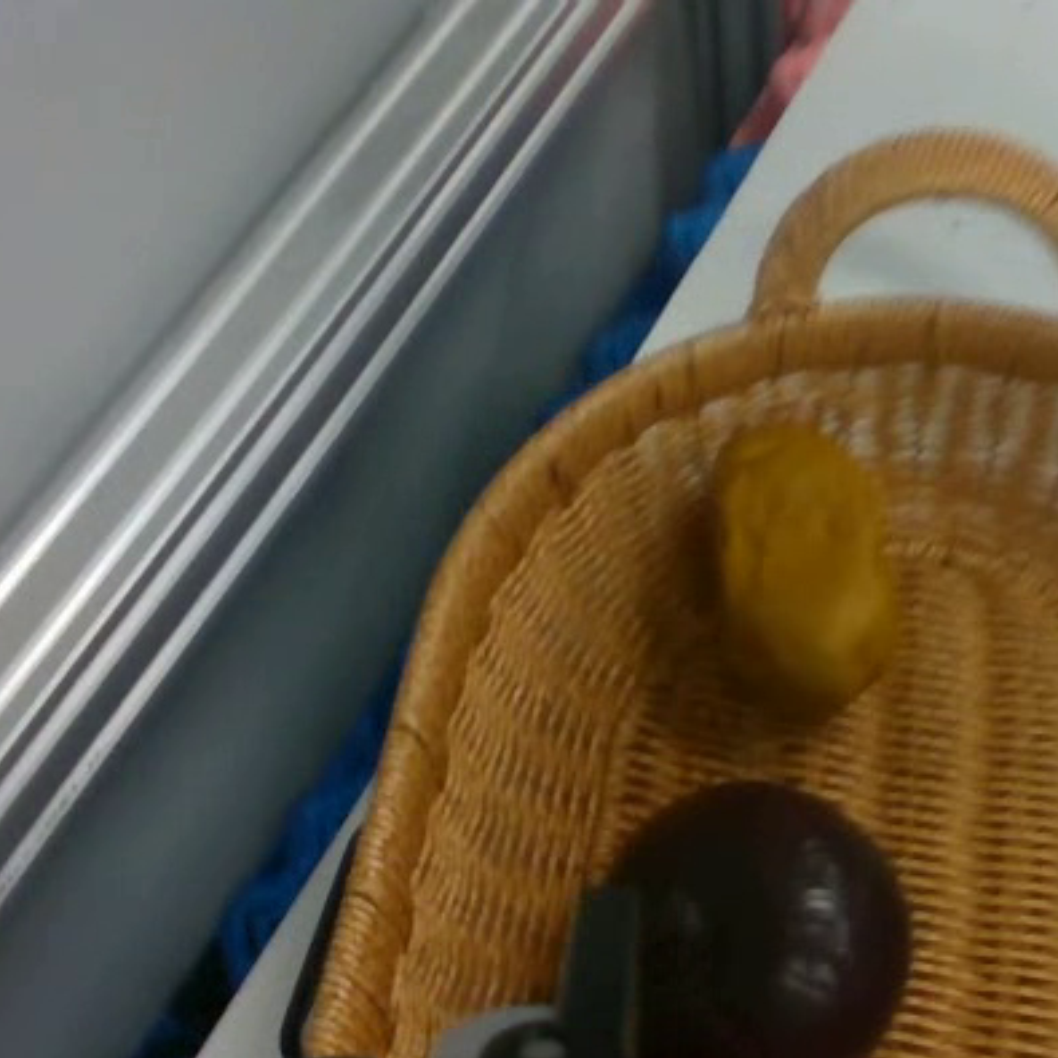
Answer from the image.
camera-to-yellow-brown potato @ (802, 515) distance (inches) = 17.8
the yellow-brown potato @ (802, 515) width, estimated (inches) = 1.9
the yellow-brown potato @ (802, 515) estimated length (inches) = 3.3
